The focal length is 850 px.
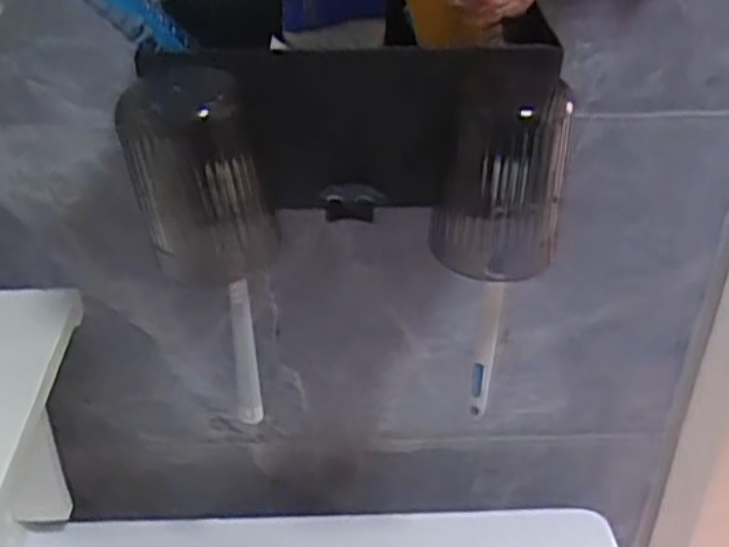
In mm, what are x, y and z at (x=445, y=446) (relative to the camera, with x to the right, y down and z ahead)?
(68, 145, 715)

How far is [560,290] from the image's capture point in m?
0.615

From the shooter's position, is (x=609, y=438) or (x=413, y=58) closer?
(x=413, y=58)

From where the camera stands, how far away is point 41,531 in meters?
0.642

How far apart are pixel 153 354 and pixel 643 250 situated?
36.8 cm

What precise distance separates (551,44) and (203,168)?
0.598ft

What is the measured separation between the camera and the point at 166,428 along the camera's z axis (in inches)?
27.00

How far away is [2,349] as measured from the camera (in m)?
0.482

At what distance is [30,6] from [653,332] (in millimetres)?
488

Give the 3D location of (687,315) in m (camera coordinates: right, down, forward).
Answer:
(0.244, 0.031, 0.645)

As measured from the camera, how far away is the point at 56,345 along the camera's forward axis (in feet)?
1.603

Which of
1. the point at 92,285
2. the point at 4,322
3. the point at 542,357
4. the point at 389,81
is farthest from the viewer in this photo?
the point at 542,357

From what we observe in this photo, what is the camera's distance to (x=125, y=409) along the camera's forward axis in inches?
26.51

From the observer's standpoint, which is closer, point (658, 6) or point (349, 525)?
point (658, 6)

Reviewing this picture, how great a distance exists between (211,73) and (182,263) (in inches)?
4.34

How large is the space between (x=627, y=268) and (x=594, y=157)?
9.6 cm

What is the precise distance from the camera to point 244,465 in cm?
71.1

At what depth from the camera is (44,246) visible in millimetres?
580

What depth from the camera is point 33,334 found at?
1.605 feet

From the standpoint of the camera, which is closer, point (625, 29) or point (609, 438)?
point (625, 29)

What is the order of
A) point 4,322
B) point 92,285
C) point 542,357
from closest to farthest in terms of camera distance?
point 4,322, point 92,285, point 542,357

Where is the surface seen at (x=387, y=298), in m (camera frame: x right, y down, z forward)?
(0.017, 0.018, 0.614)

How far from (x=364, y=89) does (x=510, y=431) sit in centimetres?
39.5
